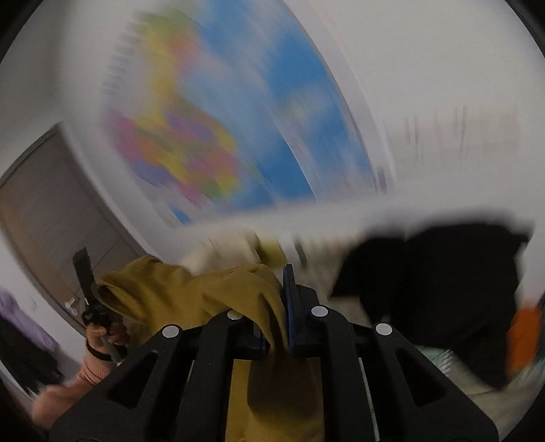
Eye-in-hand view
The surface at <249, 237> or the spot at <425, 289>, which one's closer? Reply in plain English.
Answer: It's the spot at <425, 289>.
Which is the more faraway one, the surface at <224, 101> or the surface at <142, 188>? Reply in plain English.
Answer: Looks like the surface at <142, 188>.
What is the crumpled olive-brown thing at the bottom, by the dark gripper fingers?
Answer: It looks like a piece of cloth, possibly a garment.
Taking depth into account, what's the distance between the surface at <249, 237> and the spot at <425, 289> (mm)? Reply in plain English.
Answer: Estimated: 505 millimetres.
What distance separates the surface at <294, 93> from the camera (mm)? Reply in plain English.
Answer: That's 322 millimetres.
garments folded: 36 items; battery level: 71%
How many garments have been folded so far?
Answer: So far, 36 items have been folded.
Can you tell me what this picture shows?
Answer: A wide-angle view from a gripper shows its dark fingers near a crumpled olive-brown cloth, with a dark heap, a pale wall and a blurry colourful panel behind, and a hand holding a dark device at the left.
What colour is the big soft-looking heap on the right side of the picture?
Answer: It is black.
